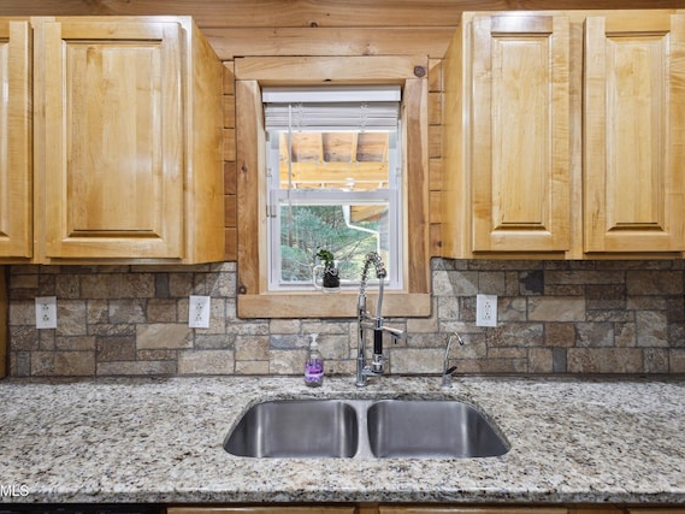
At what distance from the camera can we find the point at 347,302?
5.50 ft

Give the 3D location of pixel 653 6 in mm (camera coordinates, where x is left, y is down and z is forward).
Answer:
(-1312, -1057, 1668)

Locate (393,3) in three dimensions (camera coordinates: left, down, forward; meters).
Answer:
(-0.21, -1.06, 1.68)

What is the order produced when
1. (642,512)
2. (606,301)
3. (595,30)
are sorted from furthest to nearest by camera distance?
(606,301) → (595,30) → (642,512)

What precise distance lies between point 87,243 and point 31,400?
2.03 ft

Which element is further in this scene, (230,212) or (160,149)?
(230,212)

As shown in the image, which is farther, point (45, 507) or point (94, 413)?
point (94, 413)

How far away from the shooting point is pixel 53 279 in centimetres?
169

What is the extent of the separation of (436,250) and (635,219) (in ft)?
2.26

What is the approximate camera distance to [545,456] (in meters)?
1.03

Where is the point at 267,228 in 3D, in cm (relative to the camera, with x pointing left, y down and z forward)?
(34, -13, 182)

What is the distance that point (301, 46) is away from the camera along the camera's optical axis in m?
1.69

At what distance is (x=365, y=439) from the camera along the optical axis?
137 cm

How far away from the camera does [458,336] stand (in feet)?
5.02

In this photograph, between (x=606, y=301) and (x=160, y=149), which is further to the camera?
(x=606, y=301)

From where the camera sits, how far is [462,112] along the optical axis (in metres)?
1.35

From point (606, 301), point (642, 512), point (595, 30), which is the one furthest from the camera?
point (606, 301)

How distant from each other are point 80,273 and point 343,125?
4.21 ft

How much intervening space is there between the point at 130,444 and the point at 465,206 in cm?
124

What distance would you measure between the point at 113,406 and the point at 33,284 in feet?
2.32

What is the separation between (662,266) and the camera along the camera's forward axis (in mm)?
1641

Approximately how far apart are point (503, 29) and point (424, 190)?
63cm

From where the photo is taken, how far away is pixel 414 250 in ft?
5.53
